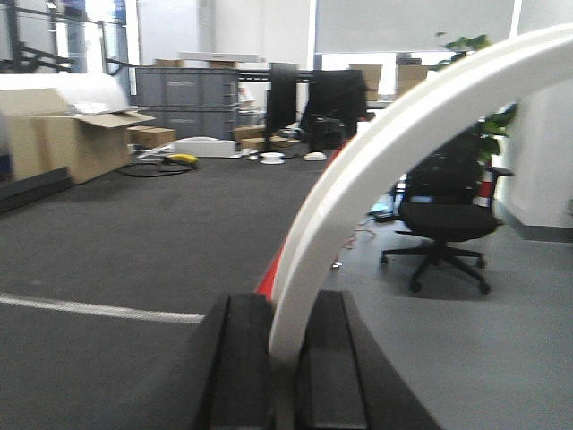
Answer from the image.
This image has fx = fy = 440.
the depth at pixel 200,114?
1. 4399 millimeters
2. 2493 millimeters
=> 2.
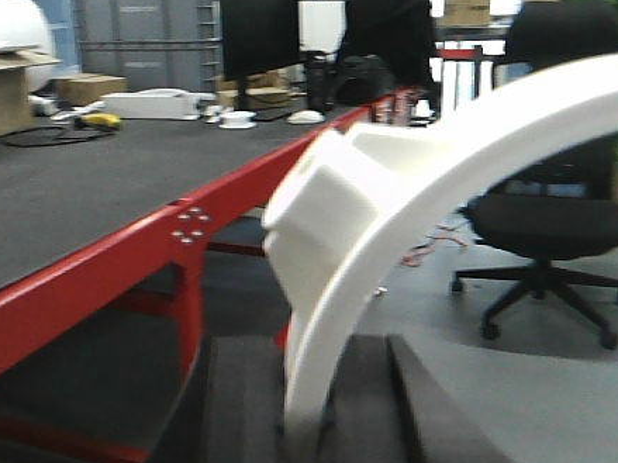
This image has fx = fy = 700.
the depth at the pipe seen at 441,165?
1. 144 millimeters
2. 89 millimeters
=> 2.
